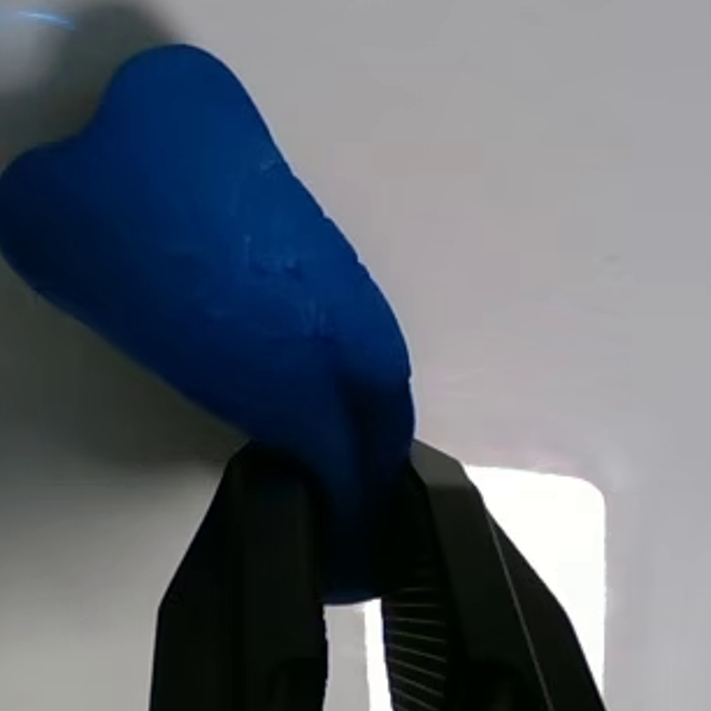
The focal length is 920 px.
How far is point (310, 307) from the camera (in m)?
0.119
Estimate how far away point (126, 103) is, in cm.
11.4
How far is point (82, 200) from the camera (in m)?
0.114
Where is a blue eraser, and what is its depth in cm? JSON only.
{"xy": [207, 298], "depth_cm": 11.5}
